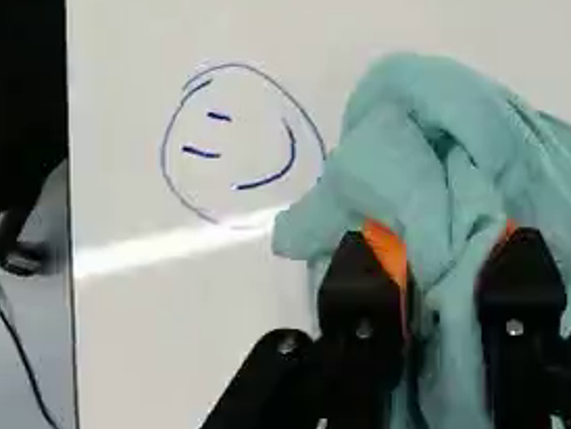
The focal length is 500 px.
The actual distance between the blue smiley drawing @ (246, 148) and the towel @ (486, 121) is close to 17.1 centimeters.
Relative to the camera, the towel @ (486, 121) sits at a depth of 14.2 centimeters.
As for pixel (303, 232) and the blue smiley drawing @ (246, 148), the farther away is the blue smiley drawing @ (246, 148).
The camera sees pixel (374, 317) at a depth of 12.9 centimeters.
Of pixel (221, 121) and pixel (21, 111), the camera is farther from pixel (21, 111).
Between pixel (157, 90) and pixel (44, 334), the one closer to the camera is pixel (157, 90).
